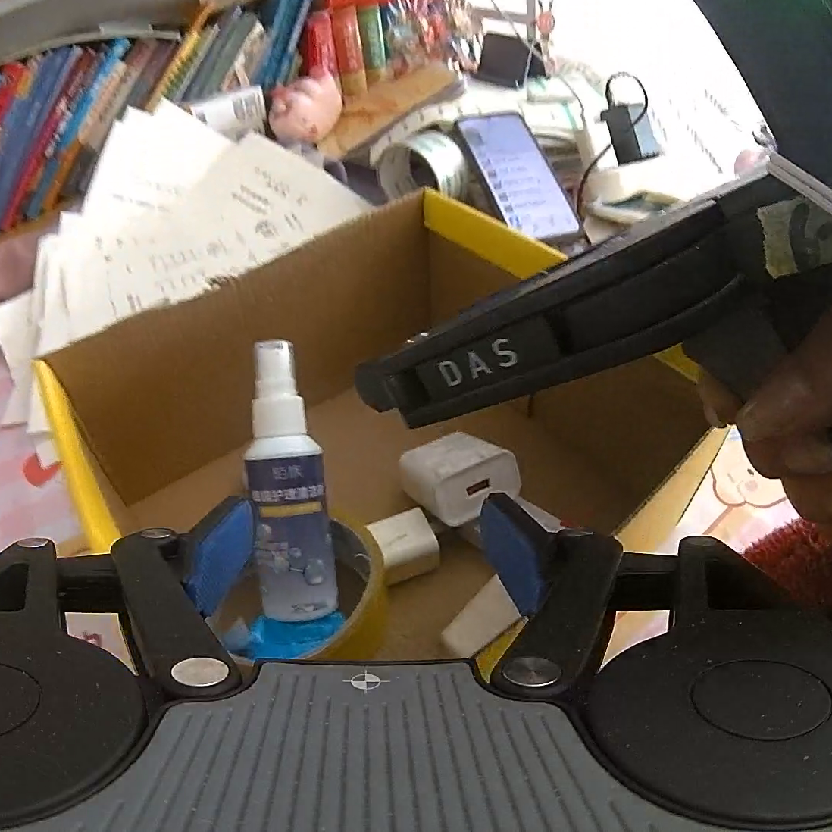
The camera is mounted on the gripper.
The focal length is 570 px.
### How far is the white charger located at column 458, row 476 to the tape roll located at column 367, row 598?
About 2.9 in

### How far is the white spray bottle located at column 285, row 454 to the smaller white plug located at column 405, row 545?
About 2.9 in

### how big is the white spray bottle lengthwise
About 4.8 in

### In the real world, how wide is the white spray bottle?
About 1.3 in

